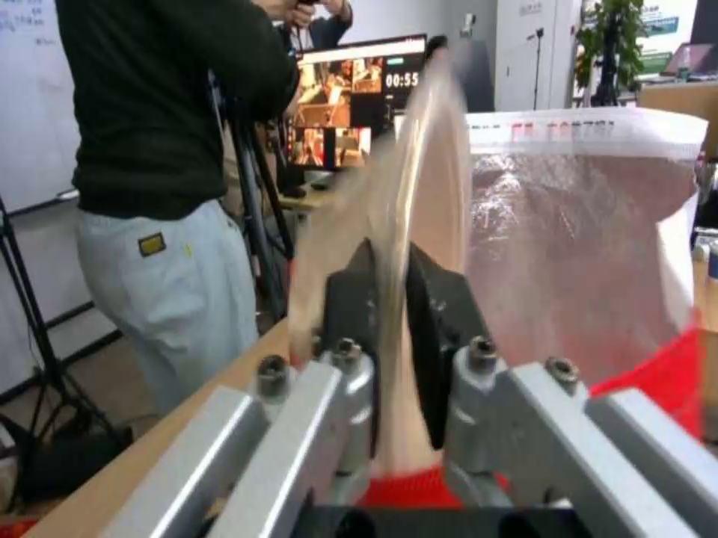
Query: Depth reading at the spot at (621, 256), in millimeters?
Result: 303 millimetres
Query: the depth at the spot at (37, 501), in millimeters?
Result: 1411 millimetres
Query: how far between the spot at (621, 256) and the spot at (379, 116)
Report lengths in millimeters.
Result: 1255 millimetres
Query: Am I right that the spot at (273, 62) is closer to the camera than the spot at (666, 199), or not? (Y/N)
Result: N
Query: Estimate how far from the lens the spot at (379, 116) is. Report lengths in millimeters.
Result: 1466 millimetres
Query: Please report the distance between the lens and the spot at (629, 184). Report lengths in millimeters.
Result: 316 millimetres
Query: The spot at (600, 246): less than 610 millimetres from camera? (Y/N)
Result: Y
